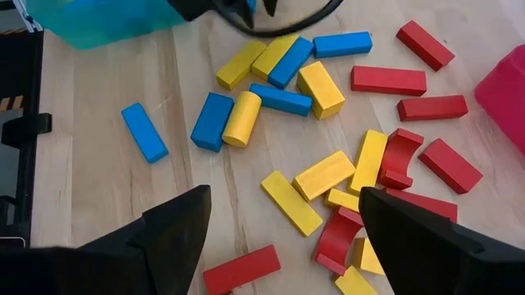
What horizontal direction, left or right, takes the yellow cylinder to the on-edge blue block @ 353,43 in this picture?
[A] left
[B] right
B
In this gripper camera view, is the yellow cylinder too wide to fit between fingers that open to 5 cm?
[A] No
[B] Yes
A
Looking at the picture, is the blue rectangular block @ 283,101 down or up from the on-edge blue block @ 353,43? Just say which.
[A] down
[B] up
A
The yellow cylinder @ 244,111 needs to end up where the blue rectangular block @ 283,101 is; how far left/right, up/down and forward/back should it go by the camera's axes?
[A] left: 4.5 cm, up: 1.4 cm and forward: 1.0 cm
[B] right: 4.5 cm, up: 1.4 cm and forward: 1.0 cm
B
